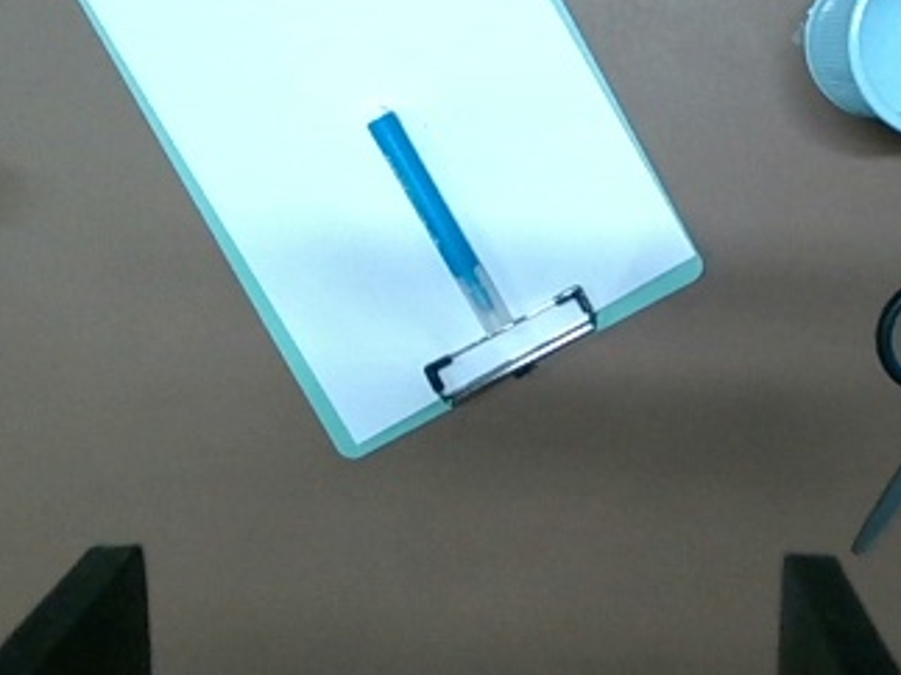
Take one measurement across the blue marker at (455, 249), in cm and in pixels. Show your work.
Physical span: about 12.9 cm
Edge pixels: (379, 116), (501, 329)
Apparent span = sqrt((501 - 379)^2 + (329 - 116)^2) = 245 px
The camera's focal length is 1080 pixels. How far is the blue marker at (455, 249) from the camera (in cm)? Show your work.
Distance = focal length * physical span / apparent span = 1080 * 12.9 / 245 = 56.9 cm
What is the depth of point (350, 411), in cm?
58.4
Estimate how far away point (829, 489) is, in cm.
58.1
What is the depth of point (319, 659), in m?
0.60
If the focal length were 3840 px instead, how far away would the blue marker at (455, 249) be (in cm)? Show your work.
Distance = focal length * physical span / apparent span = 3840 * 12.9 / 245 = 202.2 cm
